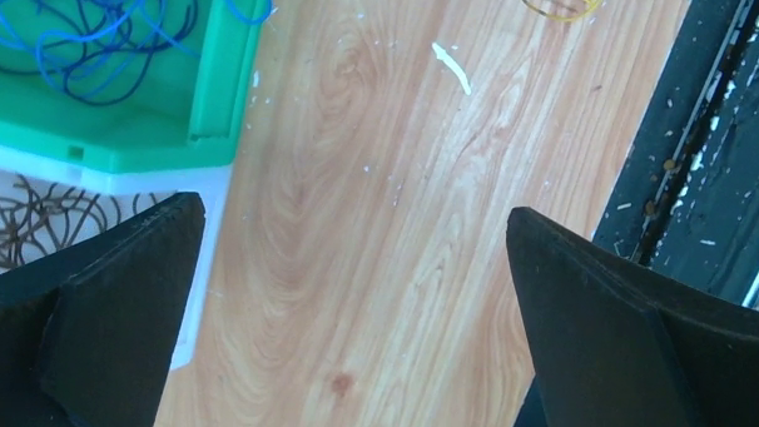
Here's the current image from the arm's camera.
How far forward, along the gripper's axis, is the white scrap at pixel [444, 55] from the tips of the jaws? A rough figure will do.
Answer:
~14 centimetres
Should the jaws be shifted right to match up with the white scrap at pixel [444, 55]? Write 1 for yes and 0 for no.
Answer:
1
